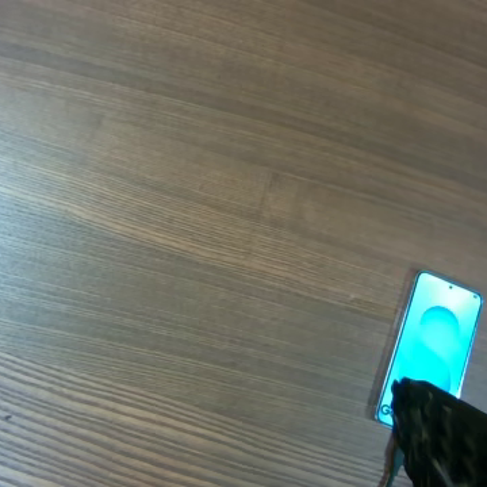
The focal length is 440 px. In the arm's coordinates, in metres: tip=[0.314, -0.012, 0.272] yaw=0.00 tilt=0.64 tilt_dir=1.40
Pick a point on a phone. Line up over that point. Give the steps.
Phone: pixel (444, 306)
Going straight down, the gripper lands at: (154, 340)
Offset right in the picture ~ 0.270 m
Offset up in the picture ~ 0.032 m
Picture right, in the arm's axes = (cos(yaw), sin(yaw)) = (cos(0.00), sin(0.00)) = (1.000, 0.000)
Picture up, in the arm's axes = (-sin(yaw), cos(yaw)) = (0.000, 1.000)
Move = offset right * picture right + offset up * picture up = 0.270 * (1.000, 0.000) + 0.032 * (0.000, 1.000) = (0.270, 0.032) m
Goal = tip + move = (0.314, -0.012) + (0.270, 0.032) = (0.584, 0.020) m
Distance to move = sqrt(0.270**2 + 0.032**2) = 0.272 m
Lined up before moving (within 0.02 m)? 0.272 >= 0.02, so no
